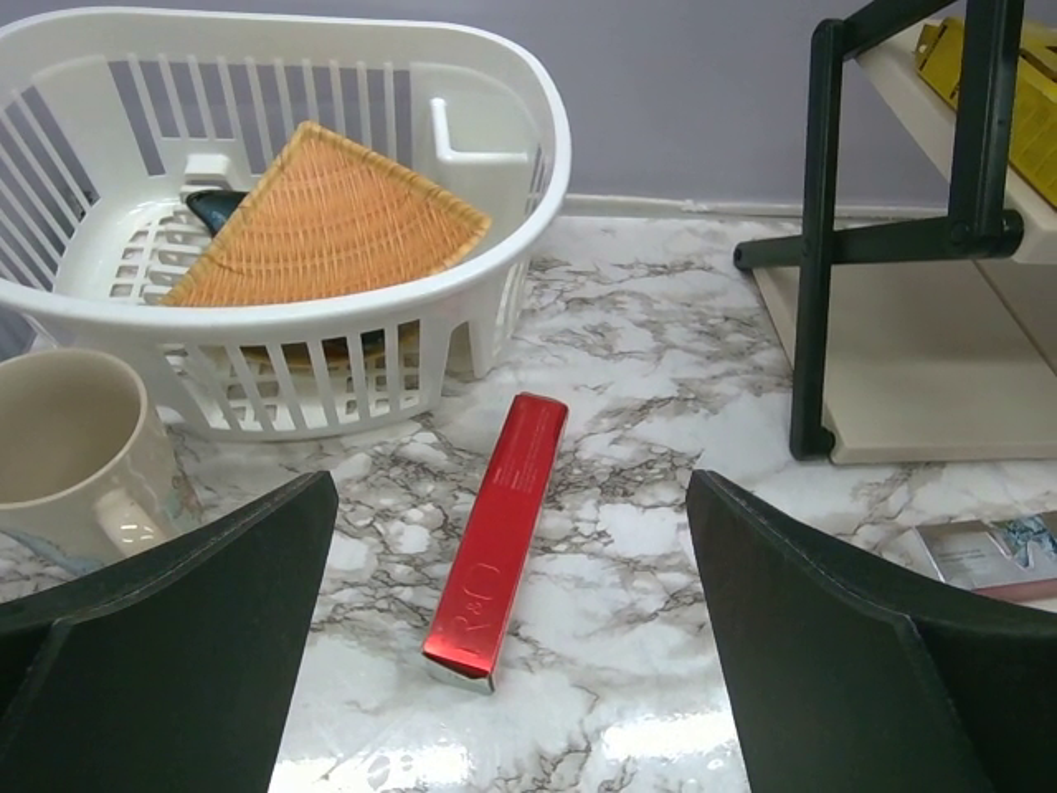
Looking at the picture, what's the actual width of the red carton? Roughly is fine.

4 centimetres

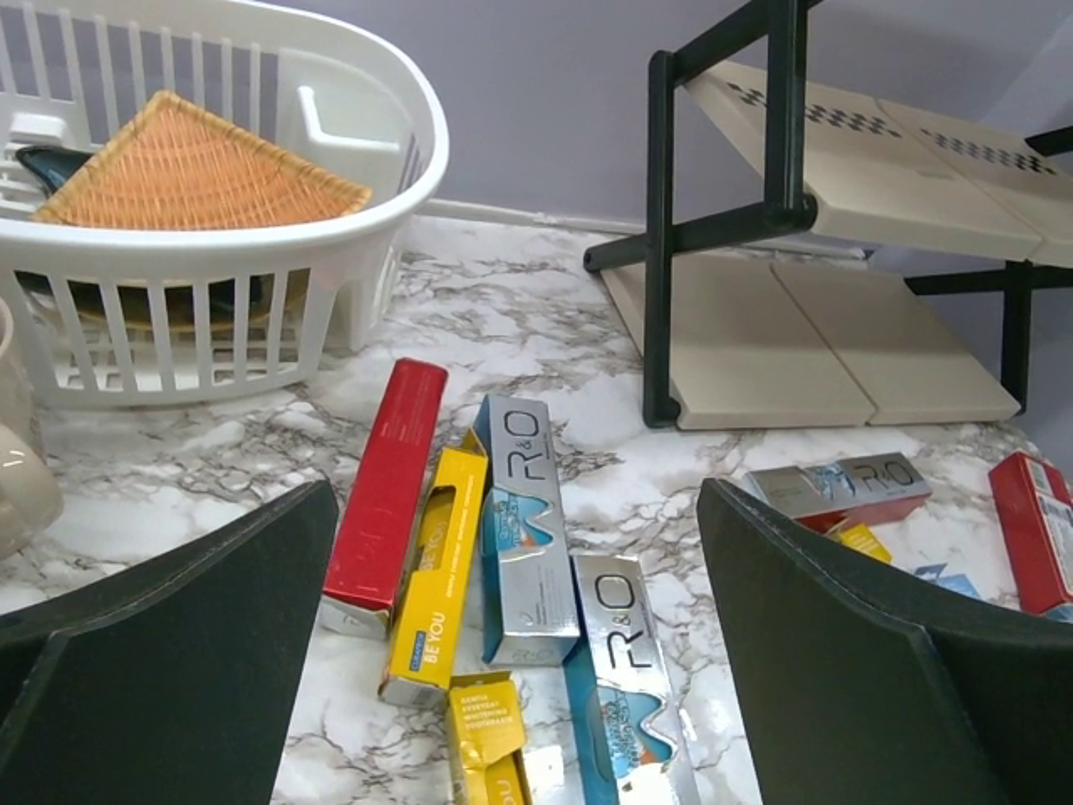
Looking at the picture, what's the actual width of the silver toothpastes? Roughly is fine.

5 centimetres

